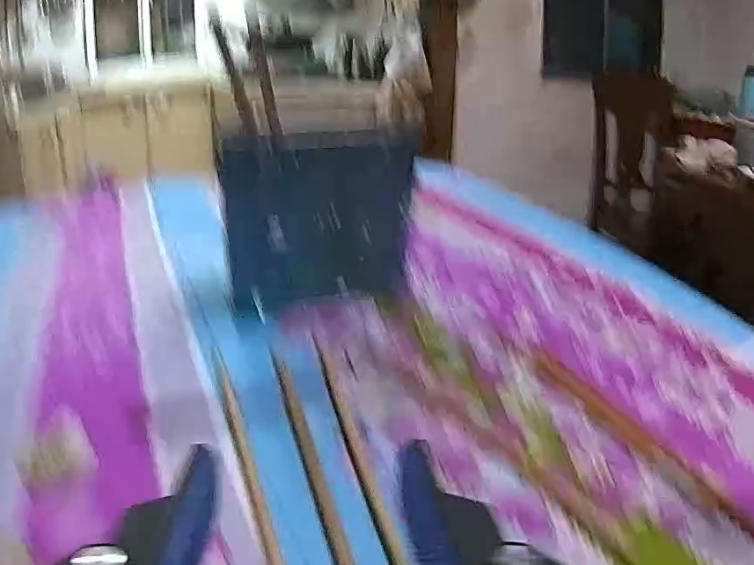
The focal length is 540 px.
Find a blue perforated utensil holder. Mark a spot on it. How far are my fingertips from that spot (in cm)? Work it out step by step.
Where the fingertips would meet: at (304, 455), depth ~ 13.1 cm
Blue perforated utensil holder: at (314, 207), depth ~ 36.2 cm
Forward = object depth - fingertip depth = 36.2 - 13.1 = 23.1 cm
Right of the fingertips ~ 0.7 cm
Down from the fingertips ~ -10.6 cm
Total distance = sqrt(forward**2 + right**2 + down**2) = sqrt(23.1**2 + 0.7**2 + (-10.6)**2) = 25.4 cm
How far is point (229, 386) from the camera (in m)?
0.318
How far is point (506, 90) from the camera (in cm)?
159.1
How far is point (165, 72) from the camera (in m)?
3.047
